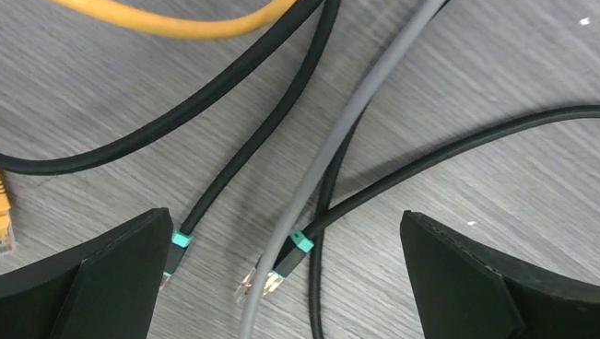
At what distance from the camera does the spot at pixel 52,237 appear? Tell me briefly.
Looks like 19.7 centimetres.
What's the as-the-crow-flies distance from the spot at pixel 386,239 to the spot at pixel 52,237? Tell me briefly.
Close to 16.9 centimetres.
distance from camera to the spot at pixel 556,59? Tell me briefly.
Roughly 17.8 centimetres from the viewpoint.
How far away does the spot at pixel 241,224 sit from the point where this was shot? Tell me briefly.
19.7 centimetres, roughly.
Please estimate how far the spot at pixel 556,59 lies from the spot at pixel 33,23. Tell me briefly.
It comes to 22.8 centimetres.
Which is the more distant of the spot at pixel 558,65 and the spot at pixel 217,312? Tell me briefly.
The more distant is the spot at pixel 217,312.
